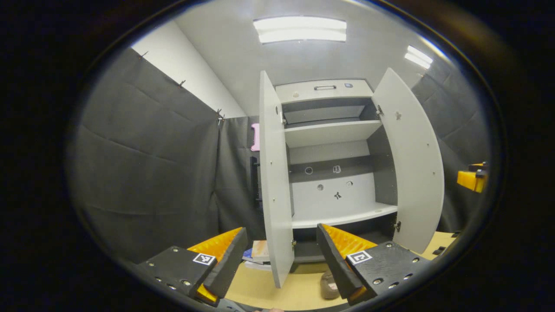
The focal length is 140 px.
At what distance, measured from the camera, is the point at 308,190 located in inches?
29.33

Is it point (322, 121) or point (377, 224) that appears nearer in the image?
point (377, 224)

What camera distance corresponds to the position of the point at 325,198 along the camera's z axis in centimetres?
70.0

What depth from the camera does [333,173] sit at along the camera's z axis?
727 millimetres

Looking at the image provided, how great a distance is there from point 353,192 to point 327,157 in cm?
27.3

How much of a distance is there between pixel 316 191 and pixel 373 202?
0.348 meters

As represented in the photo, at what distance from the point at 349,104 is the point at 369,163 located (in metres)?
0.391

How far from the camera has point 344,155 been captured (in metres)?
0.735

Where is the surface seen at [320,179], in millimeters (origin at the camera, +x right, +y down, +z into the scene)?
(227, 141, 740)

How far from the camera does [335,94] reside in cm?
56.7

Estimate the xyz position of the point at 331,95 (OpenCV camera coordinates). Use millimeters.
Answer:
(252, -340, 577)

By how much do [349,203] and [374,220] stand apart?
211 mm

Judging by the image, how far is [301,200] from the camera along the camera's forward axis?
2.423 ft

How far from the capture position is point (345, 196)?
0.668 meters

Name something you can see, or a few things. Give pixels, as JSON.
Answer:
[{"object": "grey shoe cabinet", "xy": [334, 130]}, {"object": "brown shoe", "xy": [329, 286]}]

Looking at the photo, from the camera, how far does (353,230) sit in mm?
568
